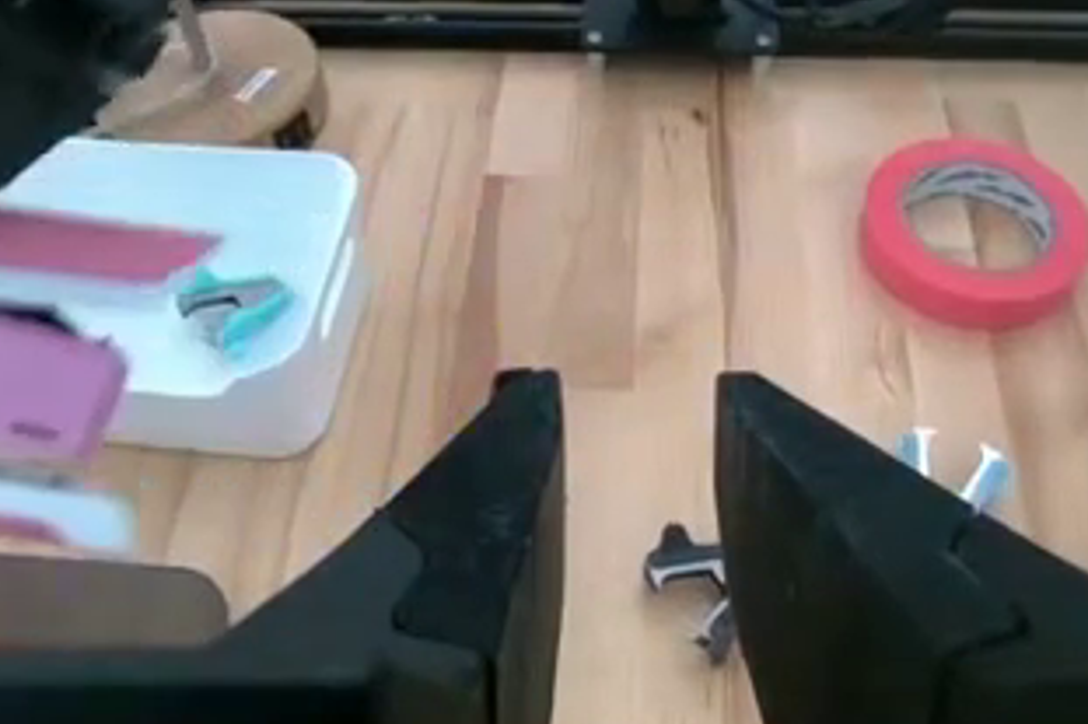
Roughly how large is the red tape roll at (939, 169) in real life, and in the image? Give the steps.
Physical size ≈ 11.5 cm
Edges: (867, 207), (1087, 262)
Size in the image = √((1087 − 867)² + (262 − 207)²) = 227 px
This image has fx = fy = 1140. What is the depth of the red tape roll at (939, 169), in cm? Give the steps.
Distance from the camera = focal length × physical size ÷ size in the image = 1140 × 11.5 ÷ 227 = 57.8 cm
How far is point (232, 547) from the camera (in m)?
0.52
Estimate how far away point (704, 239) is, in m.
0.64
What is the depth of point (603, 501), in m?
0.53
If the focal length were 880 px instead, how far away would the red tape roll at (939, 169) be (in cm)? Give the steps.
Distance from the camera = focal length × physical size ÷ size in the image = 880 × 11.5 ÷ 227 = 44.6 cm
